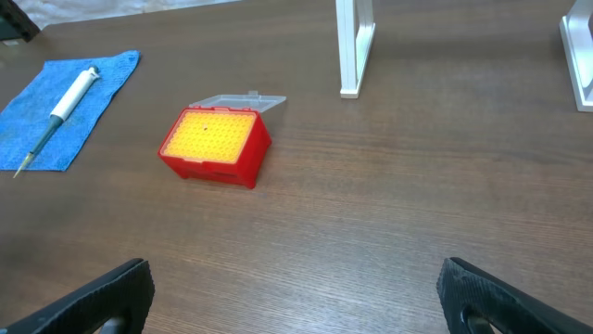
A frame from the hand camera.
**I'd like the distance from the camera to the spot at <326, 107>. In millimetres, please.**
around 444 millimeters

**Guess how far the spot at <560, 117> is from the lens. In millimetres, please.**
around 346 millimeters

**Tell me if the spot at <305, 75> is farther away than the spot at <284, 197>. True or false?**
true

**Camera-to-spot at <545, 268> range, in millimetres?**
around 271 millimeters

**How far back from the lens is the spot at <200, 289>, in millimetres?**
around 339 millimeters

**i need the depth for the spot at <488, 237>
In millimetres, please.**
around 296 millimeters

